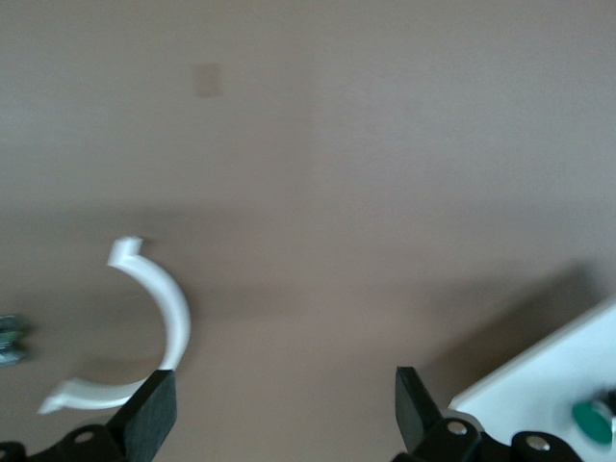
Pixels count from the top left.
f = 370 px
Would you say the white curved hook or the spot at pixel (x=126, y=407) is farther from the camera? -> The white curved hook is further away.
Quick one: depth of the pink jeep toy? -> I don't see any pink jeep toy in this image.
